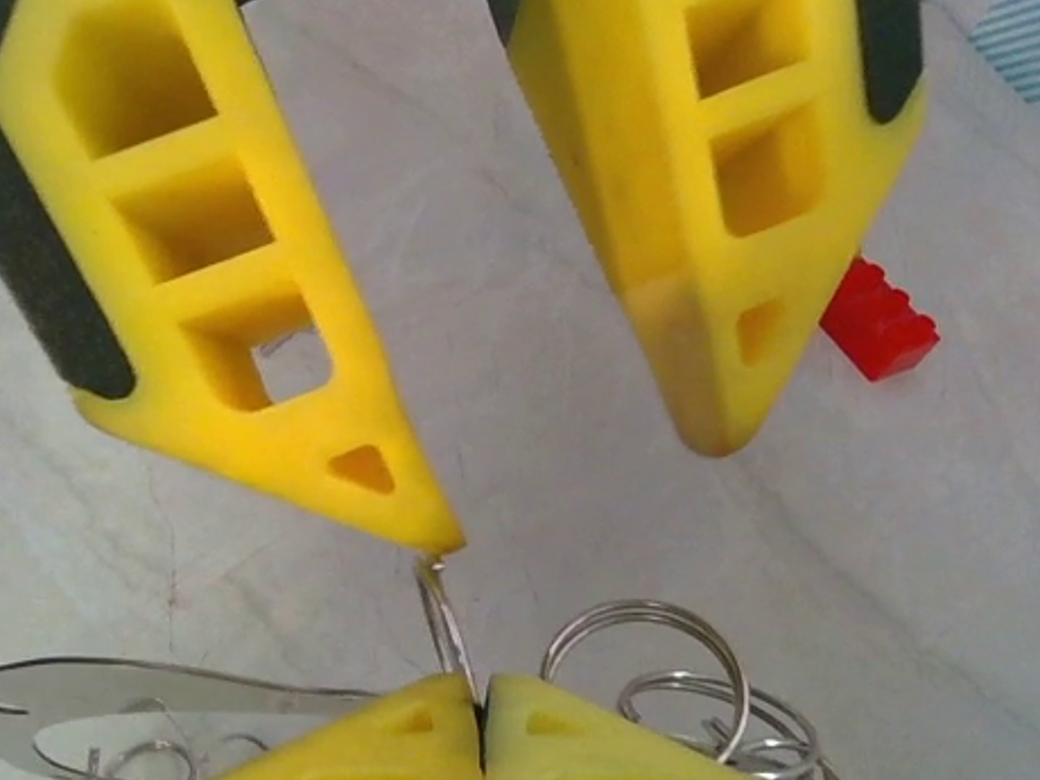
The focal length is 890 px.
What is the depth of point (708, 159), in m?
0.079
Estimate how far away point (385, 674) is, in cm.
25.8
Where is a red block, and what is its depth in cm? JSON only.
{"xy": [873, 322], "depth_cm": 38.0}
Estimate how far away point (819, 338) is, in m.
0.394
